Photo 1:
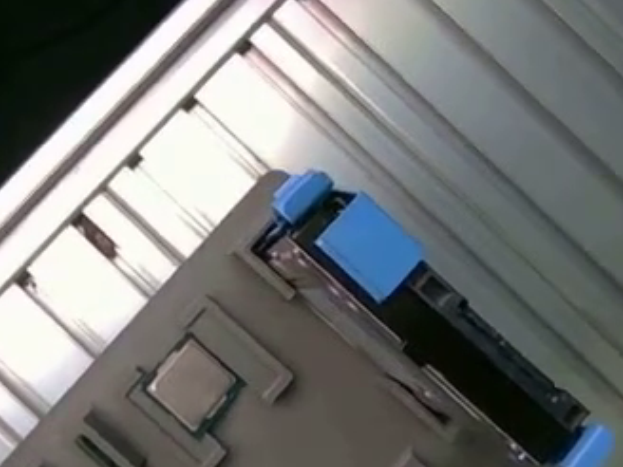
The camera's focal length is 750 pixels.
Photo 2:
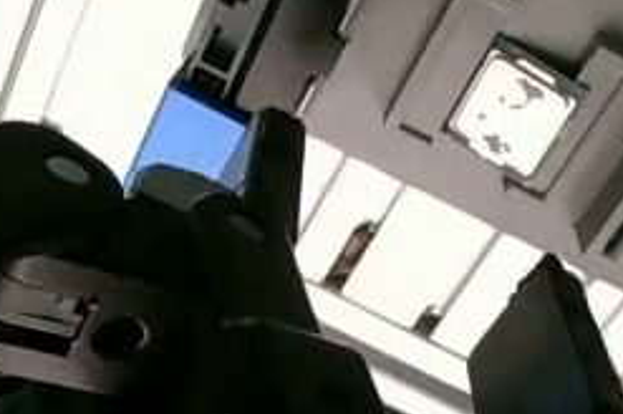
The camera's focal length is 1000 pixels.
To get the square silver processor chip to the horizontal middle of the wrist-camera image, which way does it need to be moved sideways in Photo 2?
Left
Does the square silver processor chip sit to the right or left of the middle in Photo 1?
Left
